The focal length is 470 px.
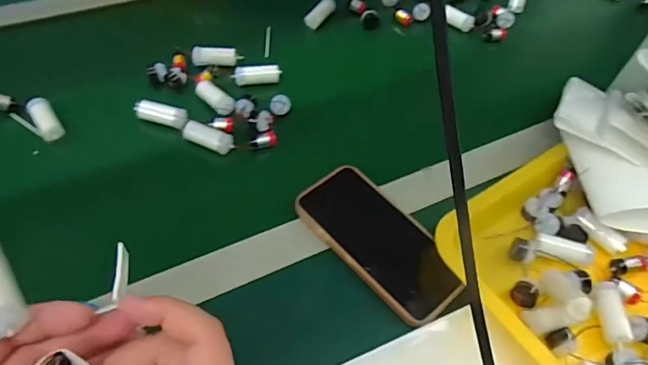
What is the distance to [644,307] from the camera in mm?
404

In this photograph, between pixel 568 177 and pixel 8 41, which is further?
pixel 8 41

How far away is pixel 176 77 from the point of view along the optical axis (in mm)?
548

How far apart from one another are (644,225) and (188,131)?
43.8 centimetres

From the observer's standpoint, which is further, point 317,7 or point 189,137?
point 317,7

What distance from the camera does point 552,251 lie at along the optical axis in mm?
417

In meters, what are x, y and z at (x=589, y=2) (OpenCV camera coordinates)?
(0.438, -0.297, 0.789)

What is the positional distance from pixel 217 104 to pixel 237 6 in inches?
16.02

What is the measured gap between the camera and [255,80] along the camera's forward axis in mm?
564

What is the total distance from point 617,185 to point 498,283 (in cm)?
14.1

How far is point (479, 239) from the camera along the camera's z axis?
1.404ft

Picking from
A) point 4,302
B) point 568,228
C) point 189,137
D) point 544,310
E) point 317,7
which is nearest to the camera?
point 4,302

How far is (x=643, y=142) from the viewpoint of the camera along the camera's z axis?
0.43 m

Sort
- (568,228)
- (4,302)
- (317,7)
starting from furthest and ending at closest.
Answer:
(317,7) → (568,228) → (4,302)

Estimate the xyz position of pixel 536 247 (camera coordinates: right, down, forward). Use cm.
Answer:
(18.6, 5.7, 41.7)

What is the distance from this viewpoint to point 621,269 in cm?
42.3

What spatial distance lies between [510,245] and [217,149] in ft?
0.98

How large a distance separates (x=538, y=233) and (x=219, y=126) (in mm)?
335

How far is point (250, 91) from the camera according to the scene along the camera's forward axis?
575mm

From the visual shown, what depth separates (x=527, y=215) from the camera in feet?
1.50

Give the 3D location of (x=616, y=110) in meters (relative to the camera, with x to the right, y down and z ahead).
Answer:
(0.302, -0.074, 0.493)

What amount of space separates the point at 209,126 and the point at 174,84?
0.09 meters

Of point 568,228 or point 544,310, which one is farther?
point 568,228
